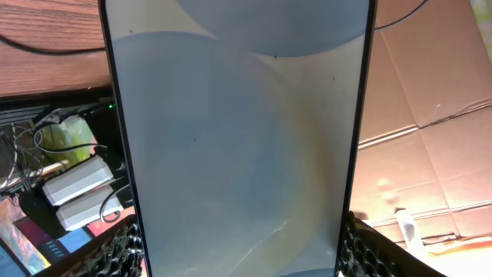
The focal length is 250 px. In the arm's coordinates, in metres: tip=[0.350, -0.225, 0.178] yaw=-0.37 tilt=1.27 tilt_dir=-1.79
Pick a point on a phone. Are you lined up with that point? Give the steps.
Phone: at (239, 138)
Where the gripper would land, going straight down: (244, 227)
Error right in the picture ≈ 0.014 m
Error up in the picture ≈ 0.013 m
Picture right, in the arm's axes = (cos(yaw), sin(yaw)) = (cos(-0.37), sin(-0.37)) = (0.932, -0.362)
Picture up, in the arm's axes = (-sin(yaw), cos(yaw)) = (0.362, 0.932)
Move = error right · picture right + error up · picture up = 0.014 · (0.932, -0.362) + 0.013 · (0.362, 0.932) = (0.018, 0.007) m
Goal = tip + move = (0.350, -0.225) + (0.018, 0.007) = (0.368, -0.218) m
Length of the move = √(0.018² + 0.007²) = 0.019 m
Lined up (within 0.02 m)? 0.019 < 0.02, so yes
